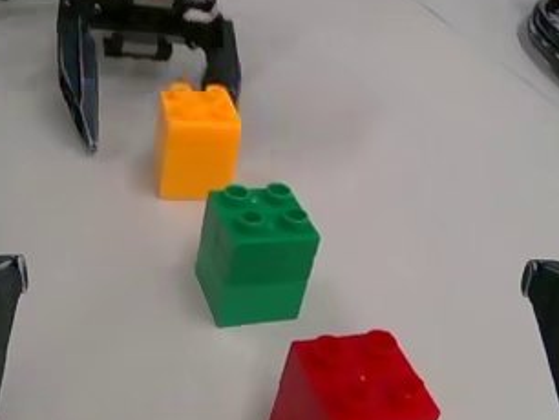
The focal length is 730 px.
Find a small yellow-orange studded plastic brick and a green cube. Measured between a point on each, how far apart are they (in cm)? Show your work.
Small yellow-orange studded plastic brick: at (198, 123), depth ≈ 27.7 cm
Green cube: at (260, 238), depth ≈ 22.3 cm
Difference across the image ≈ 4.9 cm
Depth difference = 27.7 - 22.3 = 5.4 cm
Straight-line distance = √(difference across the image² + depth difference²) = √(4.9² + 5.4²) = 7.3 cm
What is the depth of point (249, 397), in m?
0.21
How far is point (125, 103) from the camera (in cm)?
35.9
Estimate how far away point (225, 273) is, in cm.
22.8
